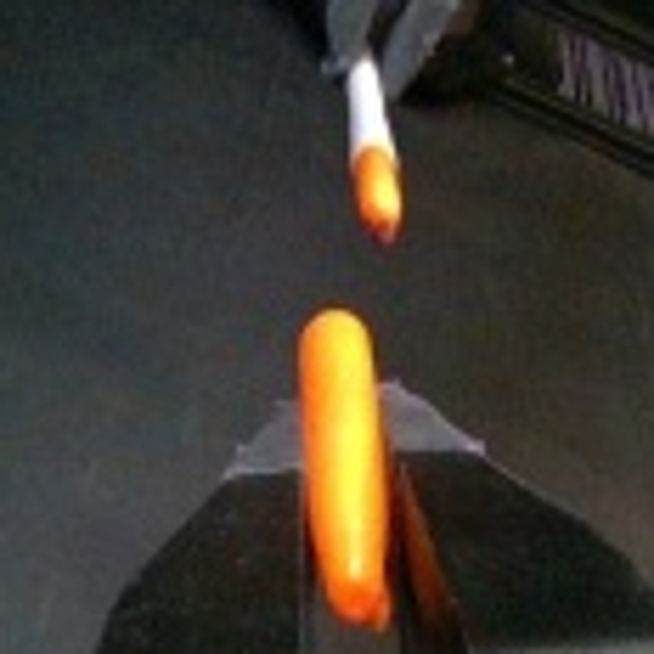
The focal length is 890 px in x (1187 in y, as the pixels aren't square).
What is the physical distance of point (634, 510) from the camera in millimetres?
519

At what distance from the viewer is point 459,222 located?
62.6 centimetres

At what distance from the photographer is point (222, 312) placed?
503 mm

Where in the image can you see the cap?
(346,538)

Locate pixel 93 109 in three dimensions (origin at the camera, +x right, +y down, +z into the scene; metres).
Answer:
(-0.151, -0.105, 0.567)

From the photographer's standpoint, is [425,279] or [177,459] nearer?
[177,459]

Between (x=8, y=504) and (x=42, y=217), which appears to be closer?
(x=8, y=504)

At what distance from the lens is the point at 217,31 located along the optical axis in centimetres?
66.8

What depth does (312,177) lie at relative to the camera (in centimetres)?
60.2

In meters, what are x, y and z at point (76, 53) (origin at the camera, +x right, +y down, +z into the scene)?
(-0.171, -0.140, 0.597)

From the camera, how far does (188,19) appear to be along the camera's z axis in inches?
26.11

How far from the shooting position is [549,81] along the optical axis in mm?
795

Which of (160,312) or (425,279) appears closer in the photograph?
(160,312)

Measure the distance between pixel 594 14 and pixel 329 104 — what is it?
0.360 meters

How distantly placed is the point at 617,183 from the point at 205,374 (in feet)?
1.352

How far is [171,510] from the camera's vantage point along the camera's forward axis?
0.419m

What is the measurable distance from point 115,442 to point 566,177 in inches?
16.78

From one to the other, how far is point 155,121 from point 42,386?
19.4 cm
